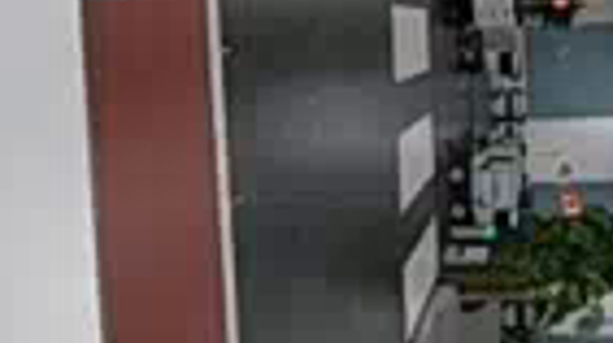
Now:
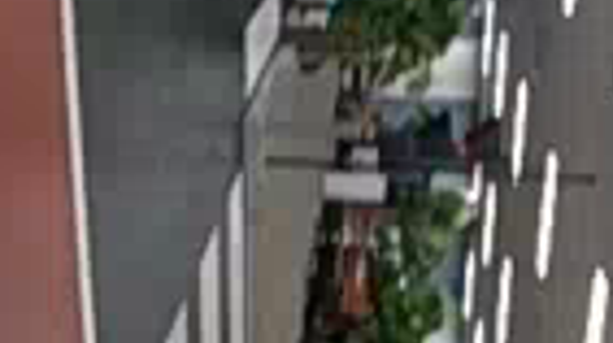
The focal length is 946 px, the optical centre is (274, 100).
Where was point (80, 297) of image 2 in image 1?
out of view
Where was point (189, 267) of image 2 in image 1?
out of view
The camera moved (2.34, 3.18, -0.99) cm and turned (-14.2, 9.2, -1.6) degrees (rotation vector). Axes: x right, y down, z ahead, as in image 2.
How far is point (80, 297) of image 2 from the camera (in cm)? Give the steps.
In image 1: out of view, so can't triangulate
Depth ≈ 354.0 cm
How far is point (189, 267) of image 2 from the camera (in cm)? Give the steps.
In image 1: out of view, so can't triangulate
Depth ≈ 528.3 cm
